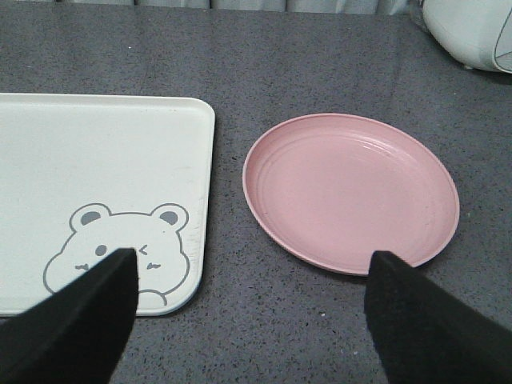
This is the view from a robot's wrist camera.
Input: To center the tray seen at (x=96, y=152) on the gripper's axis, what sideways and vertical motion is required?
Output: 16.4 centimeters left and 5.3 centimeters down
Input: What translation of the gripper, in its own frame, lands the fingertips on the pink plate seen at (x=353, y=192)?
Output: 9.9 centimeters right, 8.2 centimeters down and 25.8 centimeters forward
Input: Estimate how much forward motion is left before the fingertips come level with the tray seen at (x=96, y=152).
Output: 30.1 centimeters
